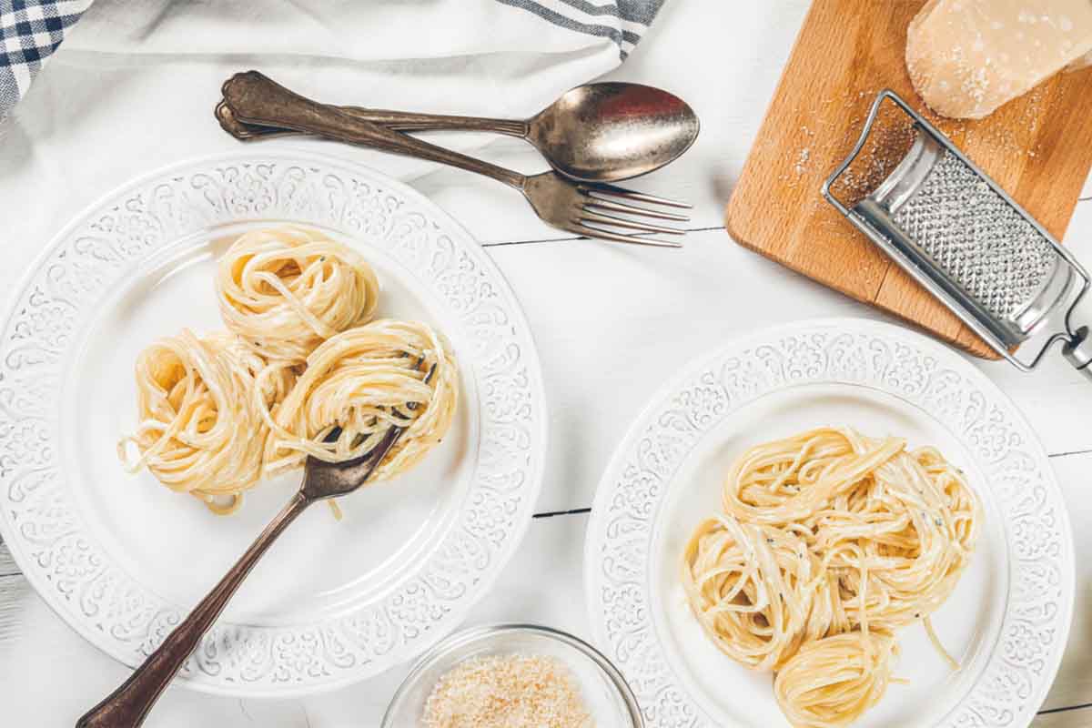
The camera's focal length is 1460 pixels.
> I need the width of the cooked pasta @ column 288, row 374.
roughly 137 mm
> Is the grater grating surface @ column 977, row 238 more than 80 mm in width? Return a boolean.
false
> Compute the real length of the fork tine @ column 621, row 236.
roughly 50 mm
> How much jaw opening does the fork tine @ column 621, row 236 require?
roughly 4 mm
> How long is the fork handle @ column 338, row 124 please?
roughly 137 mm
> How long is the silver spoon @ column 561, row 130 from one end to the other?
roughly 213 mm
